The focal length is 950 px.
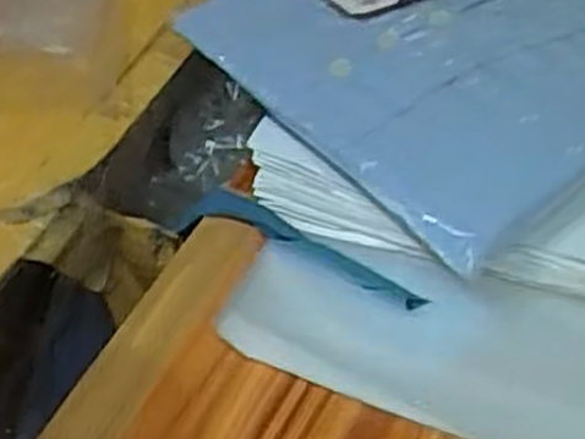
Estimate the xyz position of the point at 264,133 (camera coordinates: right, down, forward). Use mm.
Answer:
(-14, -42, 469)

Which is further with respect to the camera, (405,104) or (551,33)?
(551,33)

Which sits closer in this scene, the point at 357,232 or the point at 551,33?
the point at 357,232

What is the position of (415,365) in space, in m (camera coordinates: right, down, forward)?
(0.052, 0.062, 0.408)

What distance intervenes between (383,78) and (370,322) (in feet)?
0.407

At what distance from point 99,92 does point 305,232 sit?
14.6 centimetres

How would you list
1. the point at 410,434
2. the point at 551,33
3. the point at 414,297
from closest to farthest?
1. the point at 410,434
2. the point at 414,297
3. the point at 551,33

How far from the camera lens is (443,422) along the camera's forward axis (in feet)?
1.293

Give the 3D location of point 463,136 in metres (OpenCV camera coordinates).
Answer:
(0.077, -0.037, 0.443)

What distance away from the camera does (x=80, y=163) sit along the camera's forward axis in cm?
47.6

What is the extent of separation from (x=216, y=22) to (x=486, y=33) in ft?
0.450

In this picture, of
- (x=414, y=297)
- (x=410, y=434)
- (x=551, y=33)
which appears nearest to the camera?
(x=410, y=434)

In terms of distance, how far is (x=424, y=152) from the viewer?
44.3cm

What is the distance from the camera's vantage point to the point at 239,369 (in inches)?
15.75

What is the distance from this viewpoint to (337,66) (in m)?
0.466

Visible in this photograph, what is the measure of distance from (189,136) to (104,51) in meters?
0.068

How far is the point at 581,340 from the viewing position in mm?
427

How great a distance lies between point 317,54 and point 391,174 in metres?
0.077

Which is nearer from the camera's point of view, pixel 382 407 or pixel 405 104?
pixel 382 407

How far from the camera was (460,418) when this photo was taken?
1.311ft

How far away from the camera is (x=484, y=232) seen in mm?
436

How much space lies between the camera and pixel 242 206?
465 millimetres
